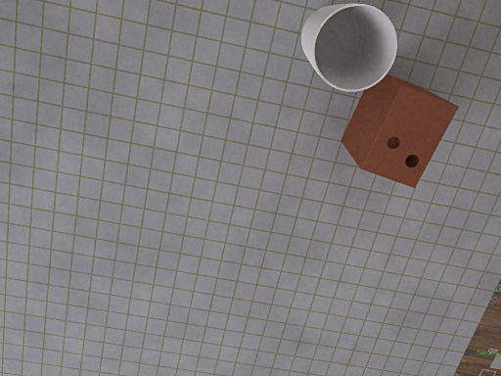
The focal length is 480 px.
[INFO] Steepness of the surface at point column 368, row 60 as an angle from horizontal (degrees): 87 degrees
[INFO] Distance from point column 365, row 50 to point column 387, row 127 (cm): 7 centimetres
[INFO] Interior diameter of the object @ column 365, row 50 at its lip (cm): 5 centimetres
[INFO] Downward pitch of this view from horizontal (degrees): 68 degrees
